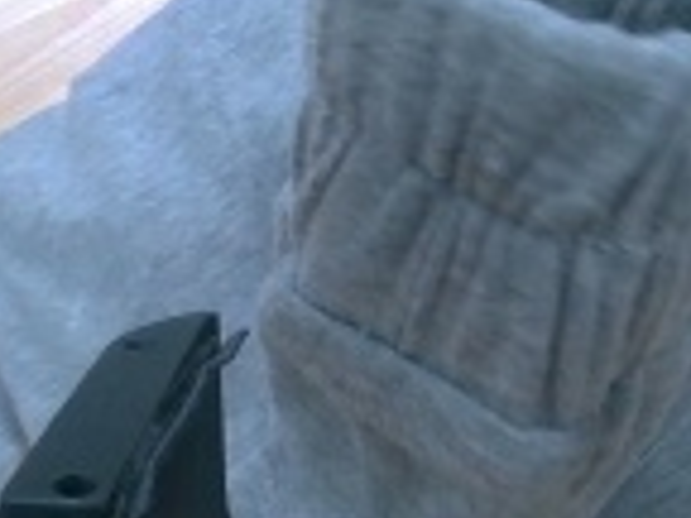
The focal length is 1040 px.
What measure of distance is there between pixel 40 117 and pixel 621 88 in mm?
137

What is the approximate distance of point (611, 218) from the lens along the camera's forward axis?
10.7 centimetres

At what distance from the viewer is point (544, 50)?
93 millimetres

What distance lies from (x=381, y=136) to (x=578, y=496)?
5.6 cm

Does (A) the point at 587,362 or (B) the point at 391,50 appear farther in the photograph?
(A) the point at 587,362

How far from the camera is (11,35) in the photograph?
27.0cm

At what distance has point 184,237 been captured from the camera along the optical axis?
17.2 cm

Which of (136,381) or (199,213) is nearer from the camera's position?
(136,381)

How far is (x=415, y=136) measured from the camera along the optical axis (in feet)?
0.31

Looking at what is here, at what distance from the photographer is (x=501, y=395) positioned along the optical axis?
0.12 meters

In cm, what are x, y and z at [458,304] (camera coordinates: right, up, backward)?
(1.2, -0.5, -11.0)

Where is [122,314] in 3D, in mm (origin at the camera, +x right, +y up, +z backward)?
(-36, -9, -168)

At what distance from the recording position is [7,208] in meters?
0.18

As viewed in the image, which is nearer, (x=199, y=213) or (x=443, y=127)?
(x=443, y=127)

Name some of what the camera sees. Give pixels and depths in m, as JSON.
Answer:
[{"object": "raised waistband", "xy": [607, 117], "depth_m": 0.100}]

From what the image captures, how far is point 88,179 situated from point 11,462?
54 mm

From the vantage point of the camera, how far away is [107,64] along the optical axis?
20.9 cm
